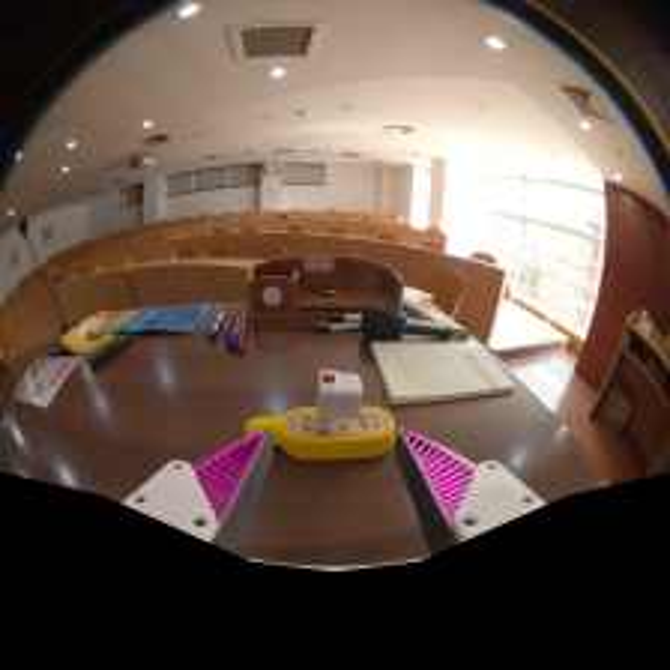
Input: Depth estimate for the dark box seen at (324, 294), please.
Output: about 71.6 cm
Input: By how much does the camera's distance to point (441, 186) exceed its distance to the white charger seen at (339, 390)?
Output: about 444.0 cm
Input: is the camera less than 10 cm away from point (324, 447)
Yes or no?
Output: no
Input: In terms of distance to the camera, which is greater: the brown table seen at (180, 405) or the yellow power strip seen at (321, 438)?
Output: the brown table
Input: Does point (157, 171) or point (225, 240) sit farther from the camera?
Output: point (157, 171)
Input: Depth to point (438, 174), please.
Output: about 468.3 cm
